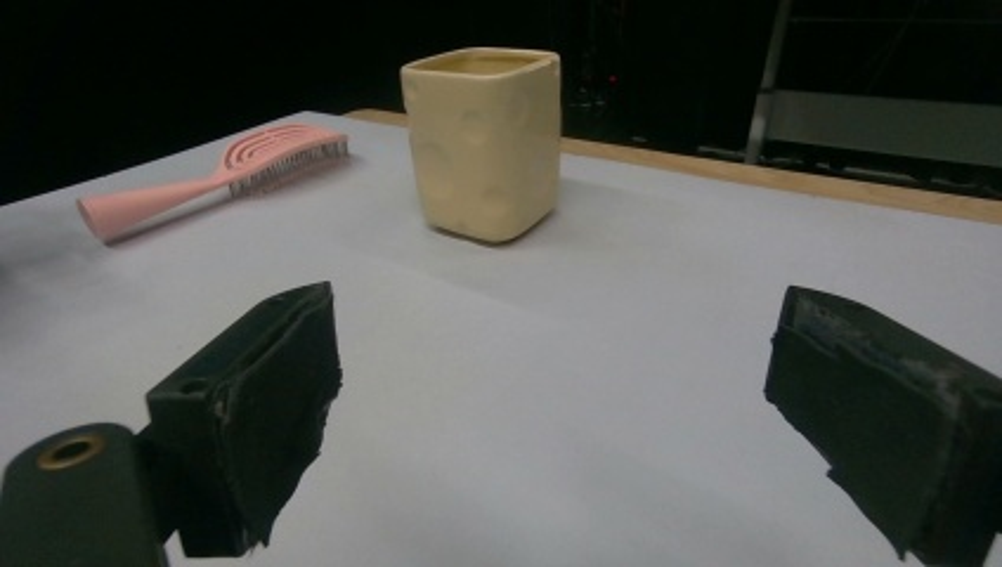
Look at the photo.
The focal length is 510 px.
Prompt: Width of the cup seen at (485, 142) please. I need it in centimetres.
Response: I'd say 10.1 cm.

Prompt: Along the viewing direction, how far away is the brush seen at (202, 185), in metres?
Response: 0.413 m, roughly.

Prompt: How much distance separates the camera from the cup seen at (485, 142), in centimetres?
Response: It's 30.2 cm away.

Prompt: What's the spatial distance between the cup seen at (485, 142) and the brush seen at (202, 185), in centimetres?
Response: ~25.7 cm

